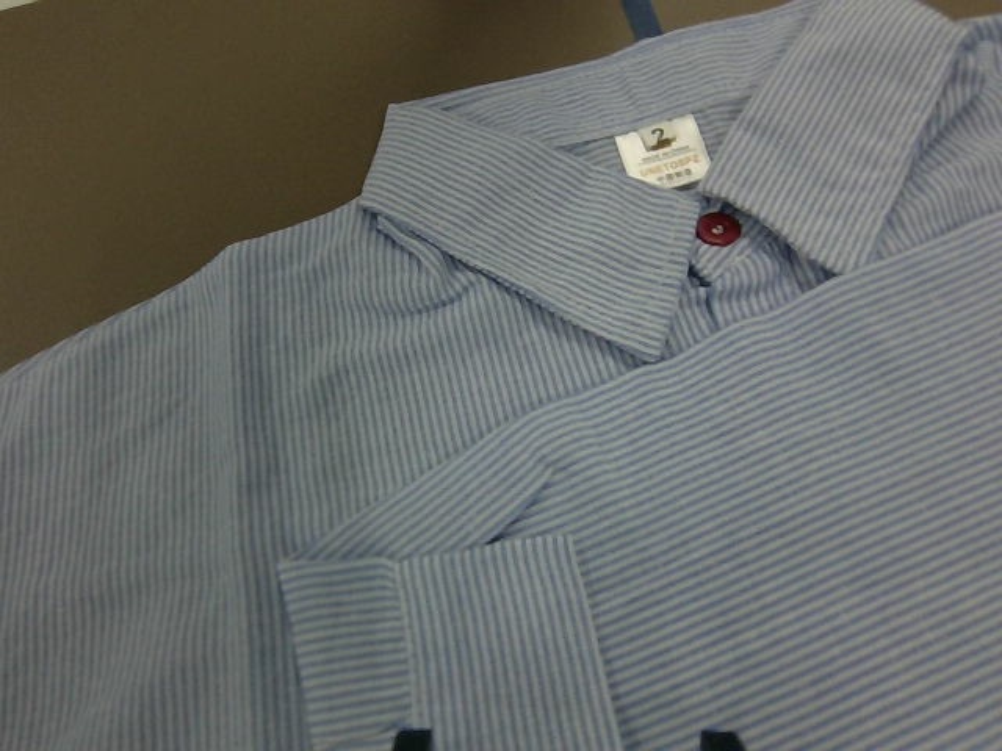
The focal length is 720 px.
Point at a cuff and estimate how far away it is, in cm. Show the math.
Pixel: (472, 645)
Opposite edges: (301, 671), (595, 642)
Apparent size = √((595 − 301)² + (671 − 642)²) = 295 px
True size ≈ 7.1 cm
Distance = focal length × true size ÷ apparent size = 720 × 7.1 ÷ 295 = 17.3 cm
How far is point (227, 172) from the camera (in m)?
0.254
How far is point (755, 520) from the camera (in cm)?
17.6
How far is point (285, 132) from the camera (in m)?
0.258
